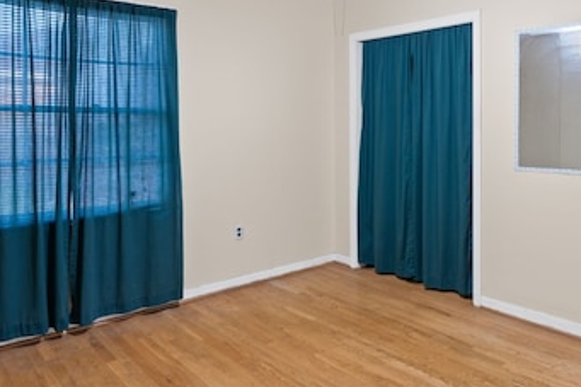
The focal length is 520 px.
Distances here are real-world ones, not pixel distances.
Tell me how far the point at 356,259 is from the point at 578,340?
2131 millimetres

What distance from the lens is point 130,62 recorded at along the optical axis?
3656mm

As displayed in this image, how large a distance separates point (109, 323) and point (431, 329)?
7.08ft

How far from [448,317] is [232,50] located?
2623mm

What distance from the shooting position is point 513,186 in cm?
341

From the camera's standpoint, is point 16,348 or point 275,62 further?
point 275,62

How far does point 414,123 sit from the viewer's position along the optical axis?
4.21 m

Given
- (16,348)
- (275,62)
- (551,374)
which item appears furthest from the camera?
(275,62)

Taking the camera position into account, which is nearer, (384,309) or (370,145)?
(384,309)

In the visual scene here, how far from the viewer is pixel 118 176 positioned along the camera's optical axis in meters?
3.68

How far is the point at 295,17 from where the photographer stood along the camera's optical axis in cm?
449

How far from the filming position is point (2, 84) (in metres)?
3.23

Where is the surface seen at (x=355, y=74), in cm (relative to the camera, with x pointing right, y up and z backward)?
(61, 111, -464)

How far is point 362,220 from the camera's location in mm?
4800

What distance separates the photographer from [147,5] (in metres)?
3.71

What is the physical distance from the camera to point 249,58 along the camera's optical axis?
14.0 ft

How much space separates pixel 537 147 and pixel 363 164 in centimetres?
176

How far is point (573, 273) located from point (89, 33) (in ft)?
11.4

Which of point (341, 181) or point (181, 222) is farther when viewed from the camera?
point (341, 181)

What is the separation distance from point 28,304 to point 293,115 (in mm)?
2386

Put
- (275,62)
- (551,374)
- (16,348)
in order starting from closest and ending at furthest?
(551,374) < (16,348) < (275,62)

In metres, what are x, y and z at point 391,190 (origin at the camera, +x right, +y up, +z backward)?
(0.90, 0.04, -4.49)

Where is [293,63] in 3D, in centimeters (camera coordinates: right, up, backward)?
(5, 116, -454)
